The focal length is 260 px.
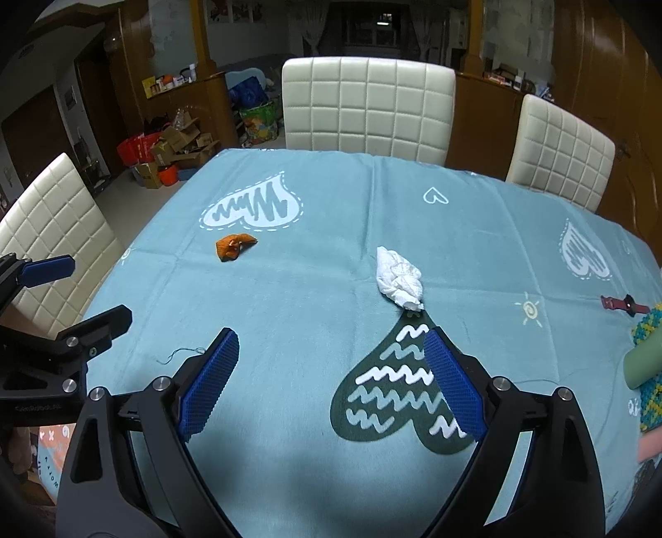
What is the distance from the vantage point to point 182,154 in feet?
6.015

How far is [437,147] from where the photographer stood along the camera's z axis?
496 mm

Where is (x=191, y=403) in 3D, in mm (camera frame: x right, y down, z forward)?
(-44, 44, 64)

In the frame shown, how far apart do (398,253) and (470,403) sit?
0.250 m

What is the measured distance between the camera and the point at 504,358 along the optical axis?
0.685 ft

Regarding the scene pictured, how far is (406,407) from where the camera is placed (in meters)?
0.192

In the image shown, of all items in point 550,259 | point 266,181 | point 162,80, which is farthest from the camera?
point 162,80

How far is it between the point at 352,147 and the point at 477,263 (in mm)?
411

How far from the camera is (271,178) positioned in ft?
1.416

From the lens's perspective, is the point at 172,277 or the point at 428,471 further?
the point at 172,277

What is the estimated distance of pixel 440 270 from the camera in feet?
0.936

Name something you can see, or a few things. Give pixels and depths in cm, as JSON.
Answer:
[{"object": "dark green printed heart", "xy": [397, 397], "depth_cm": 19.8}, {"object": "large white printed heart", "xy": [255, 205], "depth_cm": 38.1}, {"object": "teal heart-printed cloth", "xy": [331, 257], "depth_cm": 30.5}]

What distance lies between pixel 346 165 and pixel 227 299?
32.1 cm

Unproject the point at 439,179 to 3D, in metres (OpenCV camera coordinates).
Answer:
(0.199, -0.156, 0.416)

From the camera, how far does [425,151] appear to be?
1.685ft

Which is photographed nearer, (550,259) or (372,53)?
(550,259)

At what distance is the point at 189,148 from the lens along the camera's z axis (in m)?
1.836

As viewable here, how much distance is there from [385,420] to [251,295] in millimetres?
189
